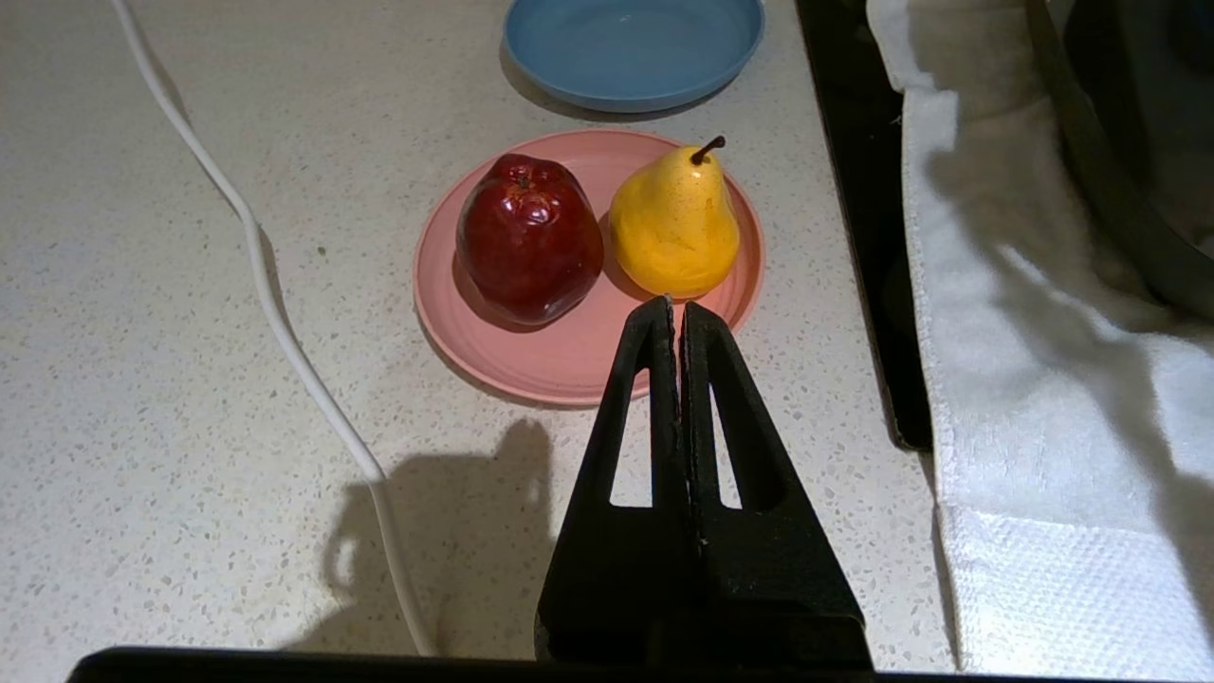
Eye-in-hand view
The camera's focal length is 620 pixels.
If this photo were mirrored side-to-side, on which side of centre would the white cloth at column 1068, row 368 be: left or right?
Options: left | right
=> left
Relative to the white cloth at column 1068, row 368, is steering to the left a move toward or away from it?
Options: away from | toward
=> away from
